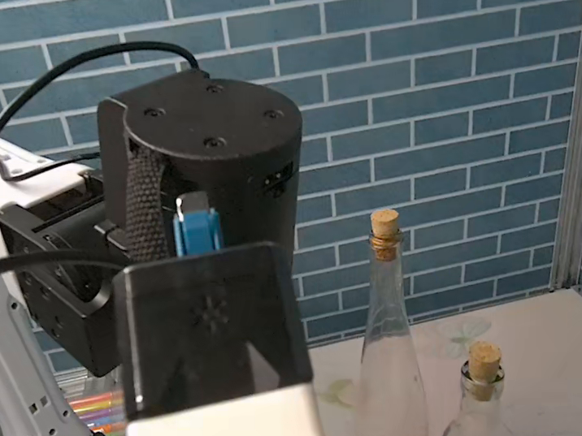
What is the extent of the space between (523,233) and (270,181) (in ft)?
2.760

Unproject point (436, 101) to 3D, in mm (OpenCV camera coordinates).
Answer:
(211, -155, 811)

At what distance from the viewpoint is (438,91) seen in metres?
0.807

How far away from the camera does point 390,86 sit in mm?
788

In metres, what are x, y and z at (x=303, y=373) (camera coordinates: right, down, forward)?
(0.002, 0.025, 0.092)

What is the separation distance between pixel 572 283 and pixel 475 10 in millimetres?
472

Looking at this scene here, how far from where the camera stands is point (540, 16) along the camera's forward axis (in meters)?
0.794

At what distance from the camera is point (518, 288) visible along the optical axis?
38.20 inches

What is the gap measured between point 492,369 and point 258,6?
516 millimetres

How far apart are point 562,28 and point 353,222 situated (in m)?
0.393

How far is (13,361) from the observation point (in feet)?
1.480

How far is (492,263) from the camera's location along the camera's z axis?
941mm

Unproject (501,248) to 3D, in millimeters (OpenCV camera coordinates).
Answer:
(359, 53, 933)

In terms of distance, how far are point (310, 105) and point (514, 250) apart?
1.434 feet

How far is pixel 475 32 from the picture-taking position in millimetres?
785

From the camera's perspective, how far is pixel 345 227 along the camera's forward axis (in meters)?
0.857

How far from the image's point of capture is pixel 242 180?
0.184 meters
